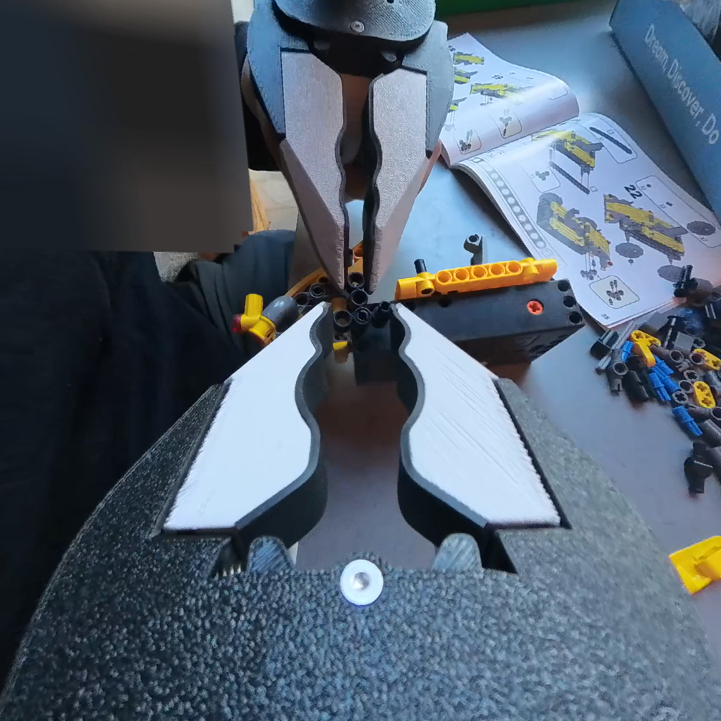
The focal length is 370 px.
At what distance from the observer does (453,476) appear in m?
0.072

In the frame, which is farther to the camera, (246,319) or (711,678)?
(246,319)

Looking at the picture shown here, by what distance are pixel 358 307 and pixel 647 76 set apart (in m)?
0.372

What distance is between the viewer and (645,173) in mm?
265

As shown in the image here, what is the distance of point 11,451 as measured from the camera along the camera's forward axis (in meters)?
0.159

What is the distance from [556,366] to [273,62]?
20.6 cm

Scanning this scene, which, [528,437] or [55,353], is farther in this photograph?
[55,353]

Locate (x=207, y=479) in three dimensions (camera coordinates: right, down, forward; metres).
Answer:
(-0.029, 0.023, 0.071)

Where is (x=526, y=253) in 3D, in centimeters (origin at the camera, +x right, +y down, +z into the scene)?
(11.5, -7.4, 25.1)

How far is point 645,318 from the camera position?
0.217m

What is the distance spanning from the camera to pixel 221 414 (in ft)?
0.281

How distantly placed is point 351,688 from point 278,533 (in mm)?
30

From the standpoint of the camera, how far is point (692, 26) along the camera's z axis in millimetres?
255

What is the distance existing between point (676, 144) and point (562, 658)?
0.380m

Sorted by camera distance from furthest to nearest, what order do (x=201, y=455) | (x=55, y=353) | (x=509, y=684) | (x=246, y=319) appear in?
(x=55, y=353)
(x=246, y=319)
(x=201, y=455)
(x=509, y=684)

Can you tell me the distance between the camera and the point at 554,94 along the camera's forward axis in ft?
0.995

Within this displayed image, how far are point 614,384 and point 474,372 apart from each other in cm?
14.8

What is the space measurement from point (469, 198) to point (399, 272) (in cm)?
8.9

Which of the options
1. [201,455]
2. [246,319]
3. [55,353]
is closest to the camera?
[201,455]

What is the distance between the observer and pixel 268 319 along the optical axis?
0.475ft

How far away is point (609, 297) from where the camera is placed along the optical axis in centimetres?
22.6

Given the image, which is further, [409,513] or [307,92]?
[307,92]

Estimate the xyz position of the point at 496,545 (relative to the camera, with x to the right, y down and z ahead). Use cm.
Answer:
(2.3, 3.1, 6.3)
